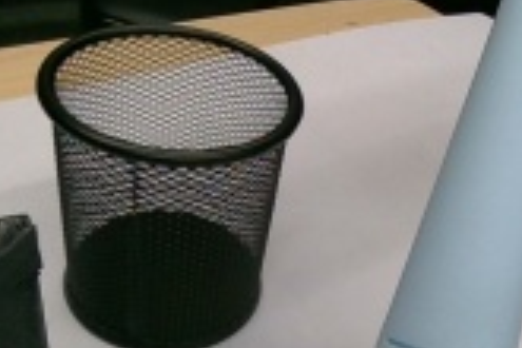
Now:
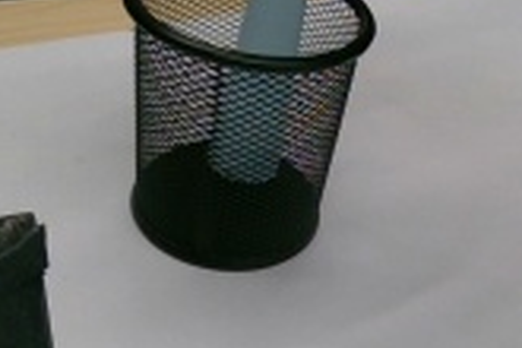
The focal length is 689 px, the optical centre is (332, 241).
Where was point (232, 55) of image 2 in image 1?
[149, 151]
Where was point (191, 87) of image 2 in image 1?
[110, 180]
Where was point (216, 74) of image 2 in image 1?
[134, 167]
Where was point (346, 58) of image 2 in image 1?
[270, 145]
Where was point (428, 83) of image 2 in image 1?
[381, 134]
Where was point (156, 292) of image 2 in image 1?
out of view
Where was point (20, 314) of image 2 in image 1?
on the gripper
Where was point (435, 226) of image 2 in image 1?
[382, 292]
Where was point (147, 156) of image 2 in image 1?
[74, 242]
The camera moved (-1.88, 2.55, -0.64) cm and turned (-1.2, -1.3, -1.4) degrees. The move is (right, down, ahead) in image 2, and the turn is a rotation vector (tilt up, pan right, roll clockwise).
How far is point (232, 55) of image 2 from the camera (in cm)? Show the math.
In image 1: (149, 151)
Lens distortion: small
Without the rotation = (149, 151) rotated by (1.2, 1.3, 1.4) degrees = (168, 133)
Parallax in y = 133 − 55 = 78 px
Pixels from centre = 133 − 241 = -108 px
Depth = (focal length × move down − pixels from centre × move ahead) / parallax = (689 × 2.55 − (-108) × (-0.64)) / 78 = (1756.95 − 69.12) / 78 = 1687.83 / 78 = 21.6 cm
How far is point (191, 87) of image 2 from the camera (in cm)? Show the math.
In image 1: (110, 180)
Lens distortion: small
Without the rotation = (110, 180) rotated by (1.2, 1.3, 1.4) degrees = (128, 161)
Parallax in y = 161 − 87 = 74 px
Pixels from centre = 161 − 241 = -80 px
Depth = (focal length × move down − pixels from centre × move ahead) / parallax = (689 × 2.55 − (-80) × (-0.64)) / 74 = (1756.95 − 51.2) / 74 = 1705.75 / 74 = 23.1 cm
